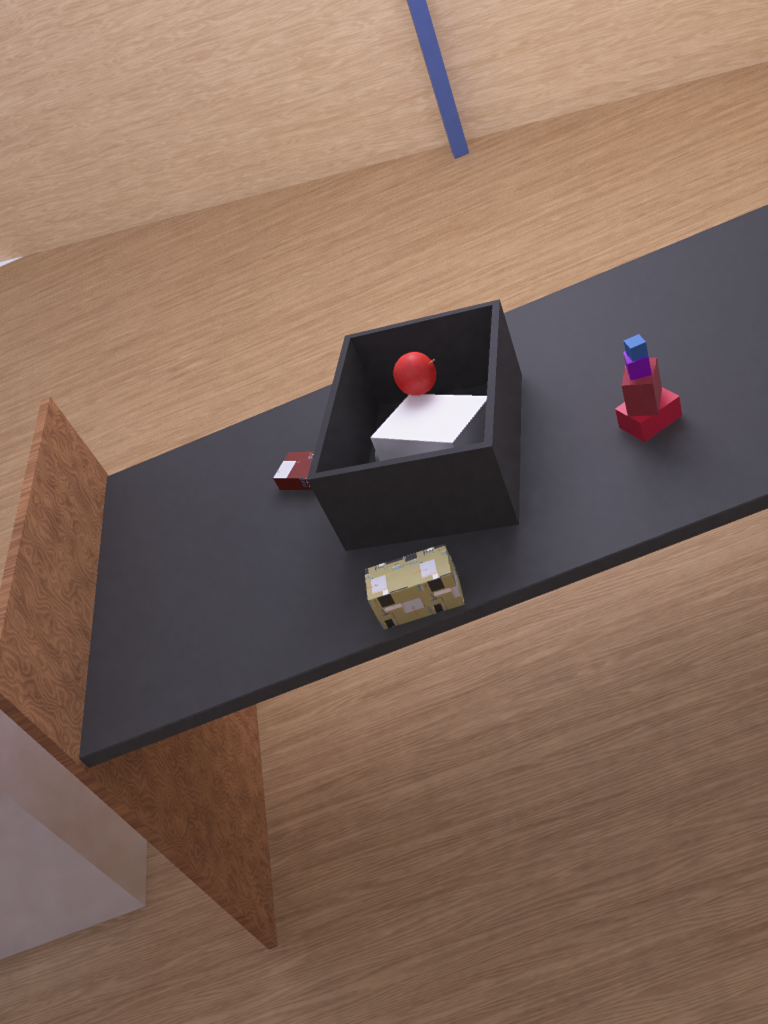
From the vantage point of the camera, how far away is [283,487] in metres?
1.683

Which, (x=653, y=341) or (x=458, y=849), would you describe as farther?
(x=458, y=849)

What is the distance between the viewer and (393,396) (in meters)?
1.751

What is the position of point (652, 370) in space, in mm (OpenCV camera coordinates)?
(424, -224, 1401)

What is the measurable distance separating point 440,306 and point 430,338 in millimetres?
1887

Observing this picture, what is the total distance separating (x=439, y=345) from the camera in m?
1.652

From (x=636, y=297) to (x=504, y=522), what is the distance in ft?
2.055

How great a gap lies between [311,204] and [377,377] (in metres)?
3.229

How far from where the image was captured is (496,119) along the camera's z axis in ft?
14.548

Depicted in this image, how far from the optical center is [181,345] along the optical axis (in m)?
3.989

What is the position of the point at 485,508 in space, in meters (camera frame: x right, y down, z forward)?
(0.160, -0.006, 1.397)

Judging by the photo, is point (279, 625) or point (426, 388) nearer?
point (279, 625)

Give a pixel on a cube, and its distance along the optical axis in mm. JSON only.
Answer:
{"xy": [635, 347], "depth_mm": 1363}

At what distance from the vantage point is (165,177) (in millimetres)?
5038

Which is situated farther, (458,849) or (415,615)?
(458,849)

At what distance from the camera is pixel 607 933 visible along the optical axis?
1658mm

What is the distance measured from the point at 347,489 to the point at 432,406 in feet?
0.760

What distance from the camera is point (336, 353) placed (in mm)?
3480
